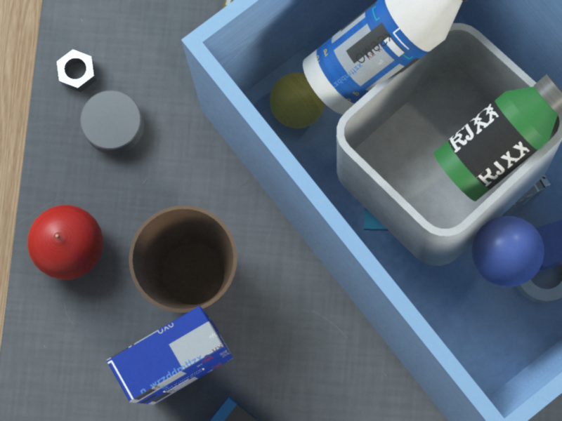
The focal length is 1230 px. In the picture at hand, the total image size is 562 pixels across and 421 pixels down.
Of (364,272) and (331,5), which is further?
(331,5)

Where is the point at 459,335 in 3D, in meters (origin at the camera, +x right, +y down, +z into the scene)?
(0.161, 0.113, 1.107)

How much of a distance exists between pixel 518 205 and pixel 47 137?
43.8cm

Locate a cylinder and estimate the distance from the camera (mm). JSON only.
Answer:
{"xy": [112, 122], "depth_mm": 1120}

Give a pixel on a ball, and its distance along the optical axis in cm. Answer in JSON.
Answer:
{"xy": [508, 251], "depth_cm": 94.9}

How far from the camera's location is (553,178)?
1130mm

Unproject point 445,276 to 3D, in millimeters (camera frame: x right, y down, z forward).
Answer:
(150, 60, 1116)

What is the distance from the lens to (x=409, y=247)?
39.55 inches

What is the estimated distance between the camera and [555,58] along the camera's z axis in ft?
3.370

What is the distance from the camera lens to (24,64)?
190.7cm

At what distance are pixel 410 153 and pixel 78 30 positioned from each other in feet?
1.141

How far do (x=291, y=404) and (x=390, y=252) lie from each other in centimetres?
16.5

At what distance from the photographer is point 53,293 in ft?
3.671

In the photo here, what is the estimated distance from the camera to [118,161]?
1139mm

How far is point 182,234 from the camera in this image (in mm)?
1090

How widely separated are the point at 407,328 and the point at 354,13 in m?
0.366

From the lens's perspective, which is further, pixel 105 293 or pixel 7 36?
pixel 7 36

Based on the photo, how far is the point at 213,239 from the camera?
1.082 meters
